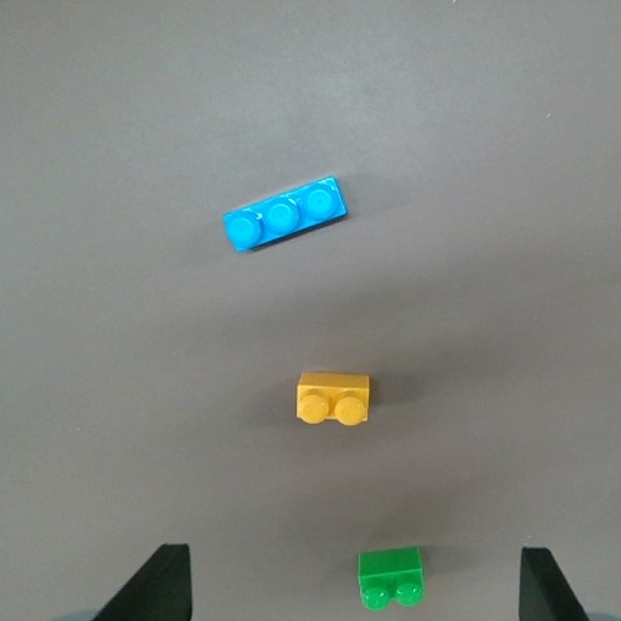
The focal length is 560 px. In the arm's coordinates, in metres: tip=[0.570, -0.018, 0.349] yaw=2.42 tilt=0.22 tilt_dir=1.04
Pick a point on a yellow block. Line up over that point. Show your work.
Yellow block: pixel (333, 398)
Where the gripper would land: (364, 299)
Error right in the picture ≈ -0.030 m
Error up in the picture ≈ -0.077 m
Picture right, in the arm's axes = (cos(yaw), sin(yaw)) = (cos(2.42), sin(2.42)) = (-0.751, 0.661)
Picture up, in the arm's axes = (-sin(yaw), cos(yaw)) = (-0.661, -0.751)
Move = error right × picture right + error up × picture up = -0.030 × (-0.751, 0.661) + (-0.077) × (-0.661, -0.751) = (0.073, 0.038) m
New position = tip + move = (0.570, -0.018) + (0.073, 0.038) = (0.643, 0.020) m
Distance to move = √(0.073² + 0.038²) = 0.082 m
Lined up already (within 0.02 m)? 0.082 ≥ 0.02, so no
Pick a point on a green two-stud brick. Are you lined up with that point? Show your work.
Green two-stud brick: pixel (389, 579)
Where the gripper would land: (364, 299)
Error right in the picture ≈ 0.015 m
Error up in the picture ≈ -0.265 m
Picture right, in the arm's axes = (cos(yaw), sin(yaw)) = (cos(2.42), sin(2.42)) = (-0.751, 0.661)
Picture up, in the arm's axes = (-sin(yaw), cos(yaw)) = (-0.661, -0.751)
Move = error right × picture right + error up × picture up = 0.015 × (-0.751, 0.661) + (-0.265) × (-0.661, -0.751) = (0.164, 0.209) m
New position = tip + move = (0.570, -0.018) + (0.164, 0.209) = (0.734, 0.191) m
Distance to move = √(0.164² + 0.209²) = 0.266 m
Lined up (within 0.02 m)? 0.266 ≥ 0.02, so no
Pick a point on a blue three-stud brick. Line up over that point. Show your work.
Blue three-stud brick: pixel (284, 215)
Where the gripper would land: (364, 299)
Error right in the picture ≈ -0.059 m
Error up in the picture ≈ 0.080 m
Picture right, in the arm's axes = (cos(yaw), sin(yaw)) = (cos(2.42), sin(2.42)) = (-0.751, 0.661)
Picture up, in the arm's axes = (-sin(yaw), cos(yaw)) = (-0.661, -0.751)
Move = error right × picture right + error up × picture up = -0.059 × (-0.751, 0.661) + 0.080 × (-0.661, -0.751) = (-0.009, -0.099) m
New position = tip + move = (0.570, -0.018) + (-0.009, -0.099) = (0.561, -0.117) m
Distance to move = √((-0.009)² + (-0.099)²) = 0.099 m
Lined up already (within 0.02 m)? 0.099 ≥ 0.02, so no
